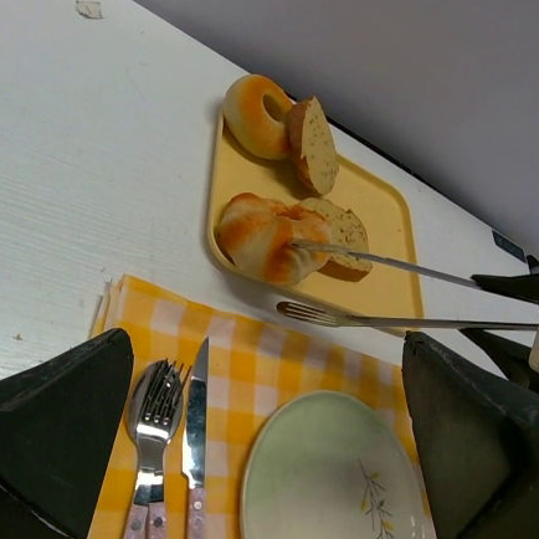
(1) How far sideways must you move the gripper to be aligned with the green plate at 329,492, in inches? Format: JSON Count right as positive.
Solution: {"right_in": 1.8}
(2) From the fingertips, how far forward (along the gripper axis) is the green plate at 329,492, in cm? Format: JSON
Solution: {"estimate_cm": 4.9}
